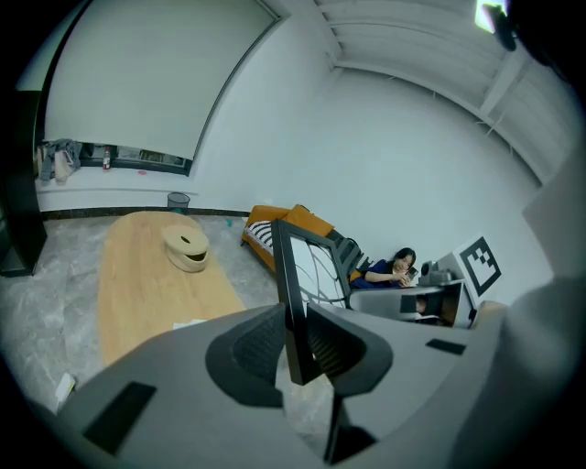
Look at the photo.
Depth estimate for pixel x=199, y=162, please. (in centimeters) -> 114.0 centimeters.
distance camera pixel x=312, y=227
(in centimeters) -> 141.0 centimeters, roughly.
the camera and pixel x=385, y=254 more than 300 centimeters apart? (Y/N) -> N
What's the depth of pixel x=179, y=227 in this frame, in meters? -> It's 0.512 meters away.
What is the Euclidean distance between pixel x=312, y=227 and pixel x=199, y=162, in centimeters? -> 135.8 centimeters
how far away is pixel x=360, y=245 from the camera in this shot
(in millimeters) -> I'd estimate 1364 millimeters.
